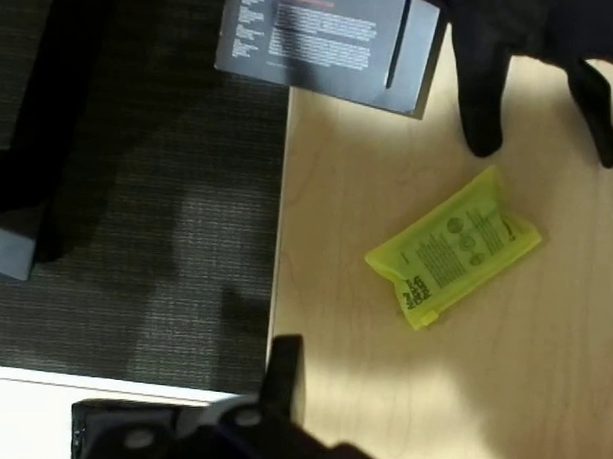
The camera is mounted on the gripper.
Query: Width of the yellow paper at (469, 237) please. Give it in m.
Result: about 0.057 metres
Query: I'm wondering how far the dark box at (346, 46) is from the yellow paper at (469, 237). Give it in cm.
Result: about 13.6 centimetres
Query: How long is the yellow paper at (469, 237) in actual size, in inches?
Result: about 3.4 inches
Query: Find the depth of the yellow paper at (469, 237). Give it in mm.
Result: about 389 millimetres
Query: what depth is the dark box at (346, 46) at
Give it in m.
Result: about 0.360 metres
